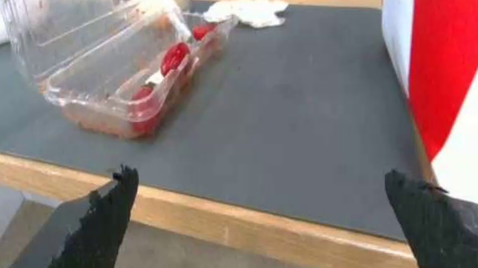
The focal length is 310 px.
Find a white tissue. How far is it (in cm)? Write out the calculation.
Position in the image: (256, 12)
Endpoints: (204, 12), (279, 12)
Span in the image = 279 - 204 = 75 px
Actual span ≈ 11.2 cm
Depth = focal length · actual span / span in the image = 310 · 11.2 / 75 = 46.3 cm
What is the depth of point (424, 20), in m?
0.18
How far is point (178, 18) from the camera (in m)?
0.41
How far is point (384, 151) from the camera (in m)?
0.24
